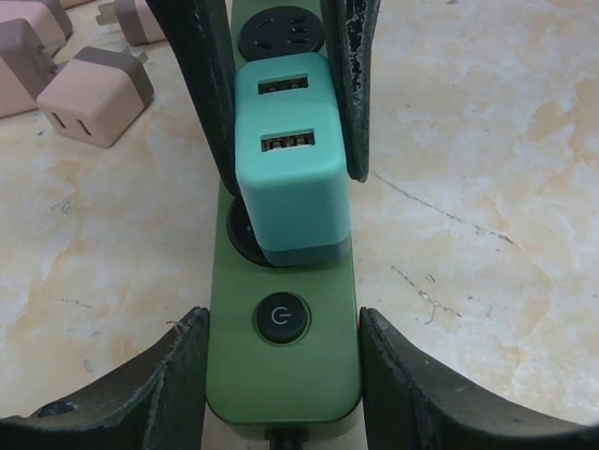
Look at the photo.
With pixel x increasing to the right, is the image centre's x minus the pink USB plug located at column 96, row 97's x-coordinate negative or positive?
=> positive
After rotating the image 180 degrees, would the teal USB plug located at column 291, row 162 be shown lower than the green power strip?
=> yes
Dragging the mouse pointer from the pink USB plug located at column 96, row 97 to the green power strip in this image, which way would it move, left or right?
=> right
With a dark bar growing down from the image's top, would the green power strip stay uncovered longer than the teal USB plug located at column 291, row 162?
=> yes
